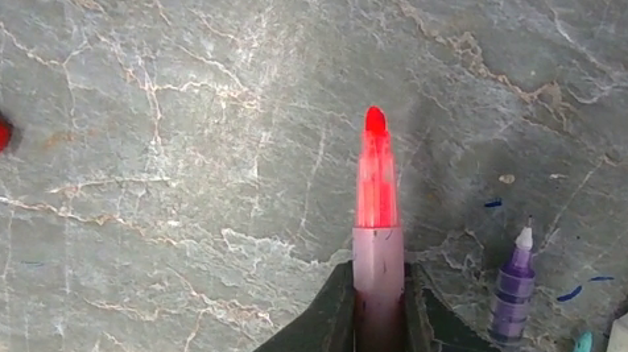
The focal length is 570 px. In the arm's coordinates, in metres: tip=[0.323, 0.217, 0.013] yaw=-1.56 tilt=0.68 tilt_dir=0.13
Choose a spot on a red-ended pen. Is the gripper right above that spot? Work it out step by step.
Red-ended pen: at (376, 234)
Where the gripper would land: (381, 274)
Gap right in the picture: about 0.002 m
Gap up in the picture: about 0.018 m
Picture right, in the arm's axes = (cos(yaw), sin(yaw)) = (cos(-1.56), sin(-1.56)) = (0.011, -1.000)
Picture up, in the arm's axes = (-sin(yaw), cos(yaw)) = (1.000, 0.011)
Move = gap right * picture right + gap up * picture up = 0.002 * (0.011, -1.000) + 0.018 * (1.000, 0.011) = (0.018, -0.002) m
Target = tip + move = (0.323, 0.217) + (0.018, -0.002) = (0.341, 0.215) m
Distance to move = sqrt(0.018^2 + (-0.002)^2) = 0.018 m
Lined up (within 0.02 m)? 0.018 < 0.02, so yes
